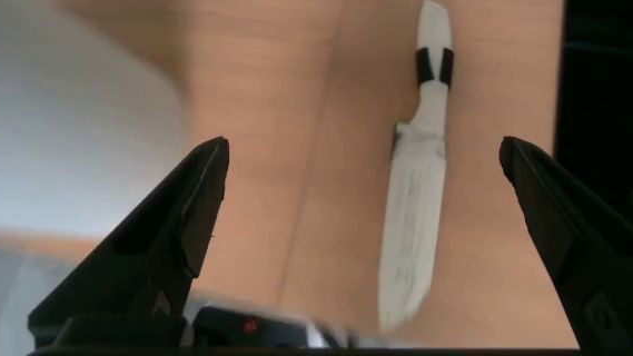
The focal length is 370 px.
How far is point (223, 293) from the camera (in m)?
0.306
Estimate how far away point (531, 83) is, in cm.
32.5
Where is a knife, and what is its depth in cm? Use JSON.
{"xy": [419, 178], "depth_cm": 29.8}
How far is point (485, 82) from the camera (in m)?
0.330
